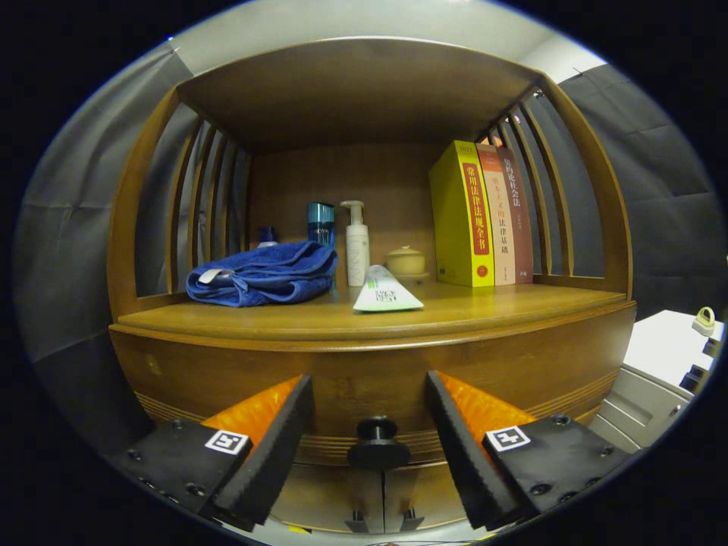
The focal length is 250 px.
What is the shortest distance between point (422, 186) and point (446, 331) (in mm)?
500

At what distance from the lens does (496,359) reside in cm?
15.1

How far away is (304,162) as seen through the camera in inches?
21.91

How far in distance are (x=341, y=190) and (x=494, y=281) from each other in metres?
0.404

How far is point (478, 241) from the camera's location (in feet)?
1.266

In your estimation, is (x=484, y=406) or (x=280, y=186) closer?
(x=484, y=406)

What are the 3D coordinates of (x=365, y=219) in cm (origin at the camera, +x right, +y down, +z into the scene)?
(0.4, -14.0, 55.5)

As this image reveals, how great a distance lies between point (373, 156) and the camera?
558 mm

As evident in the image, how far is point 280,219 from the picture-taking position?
0.553 m

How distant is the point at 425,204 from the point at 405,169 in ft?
0.374

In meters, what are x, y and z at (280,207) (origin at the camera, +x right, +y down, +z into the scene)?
(-0.199, -0.181, 0.554)

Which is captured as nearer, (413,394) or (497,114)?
(413,394)

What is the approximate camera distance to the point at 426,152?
0.558 meters

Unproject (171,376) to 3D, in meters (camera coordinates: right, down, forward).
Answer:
(-0.177, 0.104, 0.154)

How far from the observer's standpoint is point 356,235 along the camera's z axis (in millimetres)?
500

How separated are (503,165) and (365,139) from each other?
342 mm

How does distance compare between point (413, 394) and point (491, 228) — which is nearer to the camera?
point (413, 394)

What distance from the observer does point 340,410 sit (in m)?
0.149

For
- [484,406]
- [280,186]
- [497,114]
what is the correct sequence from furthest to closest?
[280,186] → [497,114] → [484,406]

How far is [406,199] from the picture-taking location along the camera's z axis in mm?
558

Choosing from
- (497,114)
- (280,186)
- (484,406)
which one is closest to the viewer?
(484,406)

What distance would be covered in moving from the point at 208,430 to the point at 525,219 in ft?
1.716

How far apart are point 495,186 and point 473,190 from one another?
52 millimetres
